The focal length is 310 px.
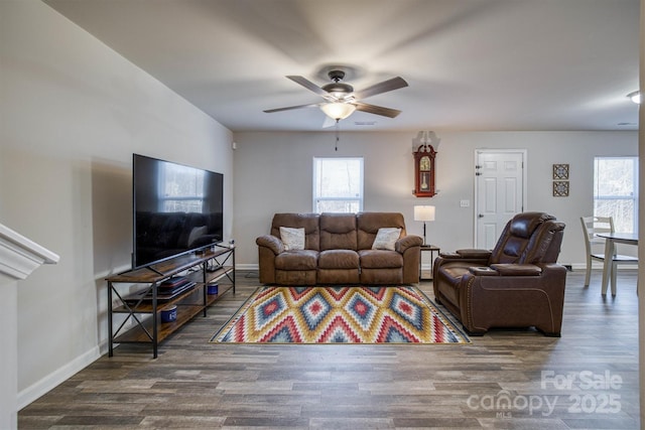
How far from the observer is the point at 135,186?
2.24m

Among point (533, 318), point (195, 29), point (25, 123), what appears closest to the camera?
point (25, 123)

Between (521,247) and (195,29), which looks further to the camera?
(521,247)

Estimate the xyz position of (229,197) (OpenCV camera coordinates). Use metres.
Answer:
(-1.59, -0.29, 5.22)

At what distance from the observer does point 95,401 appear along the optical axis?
182 cm

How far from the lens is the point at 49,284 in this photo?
1.91 metres

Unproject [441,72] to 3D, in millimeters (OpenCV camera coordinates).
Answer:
(1115, -1336, 2852)

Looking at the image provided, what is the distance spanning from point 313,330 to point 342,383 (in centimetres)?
83

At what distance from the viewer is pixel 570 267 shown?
17.1 ft

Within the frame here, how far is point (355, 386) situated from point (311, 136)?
4238mm

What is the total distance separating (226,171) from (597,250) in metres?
6.43

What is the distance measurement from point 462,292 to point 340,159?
3.28 meters

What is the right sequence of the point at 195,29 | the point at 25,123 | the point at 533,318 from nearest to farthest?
the point at 25,123
the point at 195,29
the point at 533,318

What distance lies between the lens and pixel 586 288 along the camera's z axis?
414 cm

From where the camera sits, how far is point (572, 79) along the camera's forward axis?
9.95ft

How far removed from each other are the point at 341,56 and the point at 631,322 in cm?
375

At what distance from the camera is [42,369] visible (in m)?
1.88

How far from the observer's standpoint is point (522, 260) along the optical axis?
9.72 ft

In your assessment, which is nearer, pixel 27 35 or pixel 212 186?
pixel 27 35

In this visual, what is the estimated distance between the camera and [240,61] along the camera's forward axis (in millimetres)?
2646

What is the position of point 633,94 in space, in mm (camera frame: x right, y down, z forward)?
(3443, -1339, 3383)

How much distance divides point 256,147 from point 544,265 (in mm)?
4448
